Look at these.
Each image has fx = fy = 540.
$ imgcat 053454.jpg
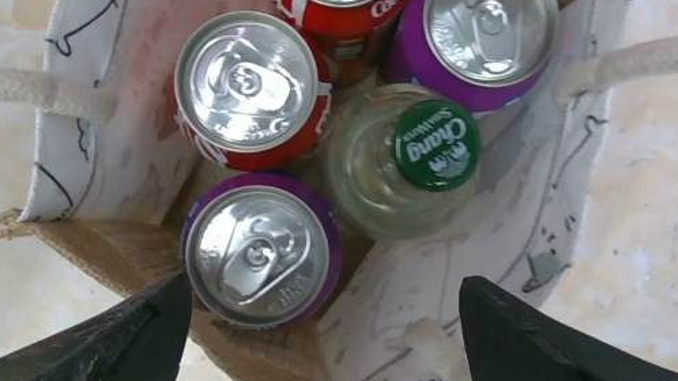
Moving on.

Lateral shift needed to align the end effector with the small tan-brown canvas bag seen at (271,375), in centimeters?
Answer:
Left: 1.9 cm
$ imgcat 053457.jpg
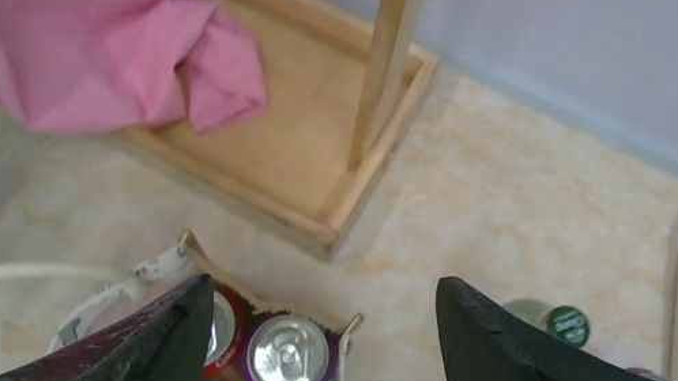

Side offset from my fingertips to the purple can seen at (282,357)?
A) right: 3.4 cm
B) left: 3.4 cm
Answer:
B) left: 3.4 cm
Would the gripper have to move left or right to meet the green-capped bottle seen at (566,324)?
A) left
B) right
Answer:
B) right
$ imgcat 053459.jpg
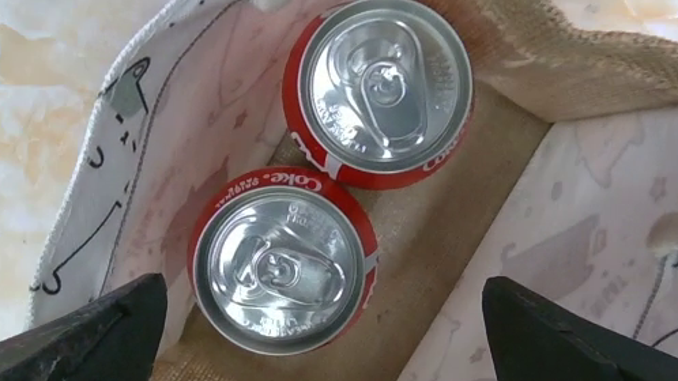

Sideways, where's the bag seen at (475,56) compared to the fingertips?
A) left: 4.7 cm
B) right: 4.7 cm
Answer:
B) right: 4.7 cm
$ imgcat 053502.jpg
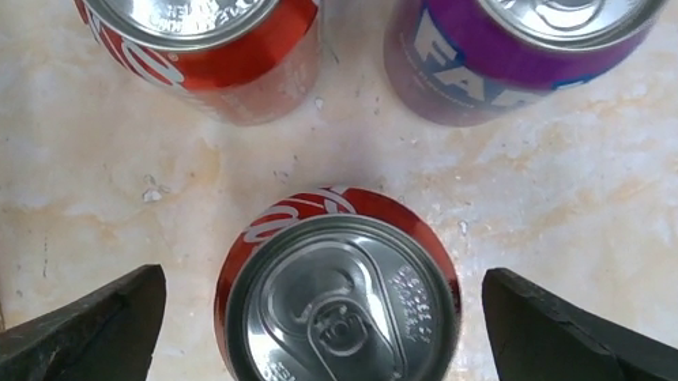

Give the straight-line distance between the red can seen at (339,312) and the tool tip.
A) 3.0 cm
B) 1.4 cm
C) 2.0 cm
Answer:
A) 3.0 cm
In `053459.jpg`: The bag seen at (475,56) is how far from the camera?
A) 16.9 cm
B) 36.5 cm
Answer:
A) 16.9 cm
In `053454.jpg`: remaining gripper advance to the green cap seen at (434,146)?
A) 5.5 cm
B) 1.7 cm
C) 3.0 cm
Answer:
C) 3.0 cm
